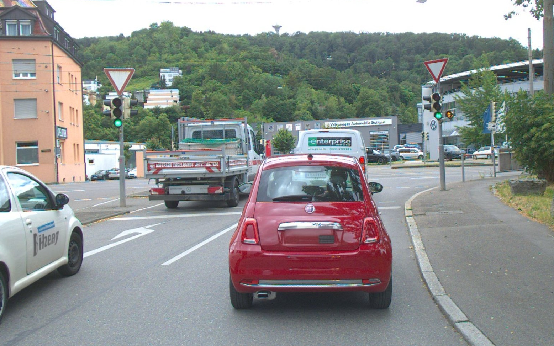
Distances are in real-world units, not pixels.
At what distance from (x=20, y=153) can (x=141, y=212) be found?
3852cm

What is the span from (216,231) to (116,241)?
1.87 meters

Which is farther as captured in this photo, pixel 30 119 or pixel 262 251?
pixel 30 119

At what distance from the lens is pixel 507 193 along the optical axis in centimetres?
1450

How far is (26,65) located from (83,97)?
13.6 meters

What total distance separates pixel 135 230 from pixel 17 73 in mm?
43041

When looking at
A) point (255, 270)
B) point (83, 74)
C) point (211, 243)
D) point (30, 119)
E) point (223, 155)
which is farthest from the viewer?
point (83, 74)

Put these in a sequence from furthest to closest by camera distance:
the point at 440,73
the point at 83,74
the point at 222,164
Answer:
1. the point at 83,74
2. the point at 440,73
3. the point at 222,164

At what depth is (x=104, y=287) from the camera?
7.02 metres

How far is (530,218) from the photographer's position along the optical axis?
10459mm

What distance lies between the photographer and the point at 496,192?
15.6 m

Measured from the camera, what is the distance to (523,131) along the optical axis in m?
16.6

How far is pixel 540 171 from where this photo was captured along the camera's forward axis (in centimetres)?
1627

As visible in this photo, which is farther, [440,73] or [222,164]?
[440,73]

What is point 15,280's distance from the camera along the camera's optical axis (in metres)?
5.76

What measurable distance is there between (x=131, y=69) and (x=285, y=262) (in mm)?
12854

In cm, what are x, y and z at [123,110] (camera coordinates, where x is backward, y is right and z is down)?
(-1695, -447, -175)

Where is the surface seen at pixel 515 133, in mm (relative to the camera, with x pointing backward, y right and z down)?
(-16628, 7042, -1107)

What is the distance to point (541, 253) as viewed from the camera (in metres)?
7.59

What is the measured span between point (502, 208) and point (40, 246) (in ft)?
30.5

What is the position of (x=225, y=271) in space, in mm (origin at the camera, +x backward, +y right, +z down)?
(-7580, -668, 1229)

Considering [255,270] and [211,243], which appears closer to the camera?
[255,270]

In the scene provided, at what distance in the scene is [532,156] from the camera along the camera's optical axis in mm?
16191
